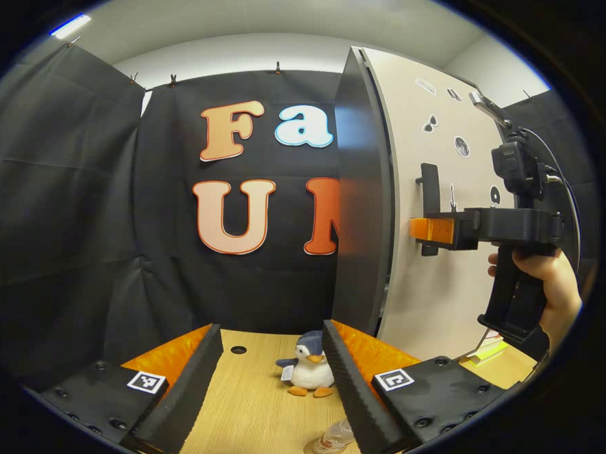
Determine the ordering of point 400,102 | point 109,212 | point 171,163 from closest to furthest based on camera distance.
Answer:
1. point 400,102
2. point 109,212
3. point 171,163

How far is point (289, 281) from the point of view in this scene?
2.579 feet

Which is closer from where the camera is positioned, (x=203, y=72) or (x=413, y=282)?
(x=413, y=282)

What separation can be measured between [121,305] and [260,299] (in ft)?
1.862

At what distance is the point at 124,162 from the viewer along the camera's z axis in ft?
2.124

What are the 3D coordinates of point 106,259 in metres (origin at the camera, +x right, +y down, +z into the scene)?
(-0.700, 0.139, 0.547)

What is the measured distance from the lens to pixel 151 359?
0.071 meters

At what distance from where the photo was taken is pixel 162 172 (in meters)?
0.741

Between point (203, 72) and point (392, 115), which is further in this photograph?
point (203, 72)

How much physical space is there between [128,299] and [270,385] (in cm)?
65.0

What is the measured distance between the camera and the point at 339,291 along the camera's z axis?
62.8cm

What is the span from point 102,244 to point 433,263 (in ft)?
3.147

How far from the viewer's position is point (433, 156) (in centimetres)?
32.3

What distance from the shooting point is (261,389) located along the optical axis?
44.2 cm

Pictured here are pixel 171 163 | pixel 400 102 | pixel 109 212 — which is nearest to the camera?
pixel 400 102

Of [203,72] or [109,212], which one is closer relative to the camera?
[109,212]

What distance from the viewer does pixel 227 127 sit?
2.522 ft

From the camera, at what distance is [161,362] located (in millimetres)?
72

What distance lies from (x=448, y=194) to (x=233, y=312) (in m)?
0.846

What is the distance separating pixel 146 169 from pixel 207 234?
0.427m

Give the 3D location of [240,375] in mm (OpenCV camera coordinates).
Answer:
(-165, 507, 495)

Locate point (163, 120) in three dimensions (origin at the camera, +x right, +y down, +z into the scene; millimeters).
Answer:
(-608, -559, 731)

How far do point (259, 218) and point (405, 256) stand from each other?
55.9 centimetres
